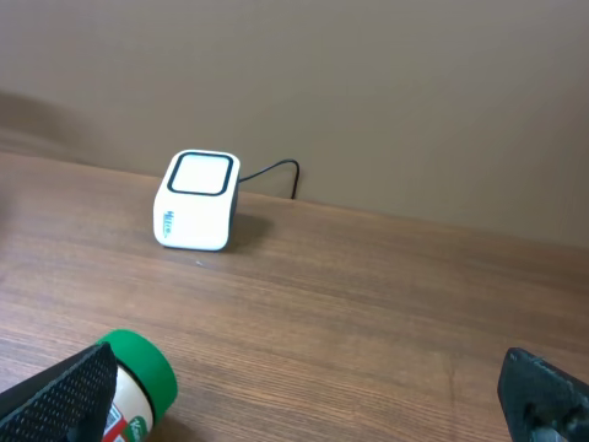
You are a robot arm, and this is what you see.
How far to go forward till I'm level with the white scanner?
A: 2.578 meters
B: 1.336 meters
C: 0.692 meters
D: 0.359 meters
D: 0.359 meters
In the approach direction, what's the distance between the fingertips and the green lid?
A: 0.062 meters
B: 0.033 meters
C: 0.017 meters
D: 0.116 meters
D: 0.116 meters
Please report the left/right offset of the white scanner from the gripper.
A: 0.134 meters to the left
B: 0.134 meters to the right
A: 0.134 meters to the left
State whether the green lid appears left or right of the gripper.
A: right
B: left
B: left
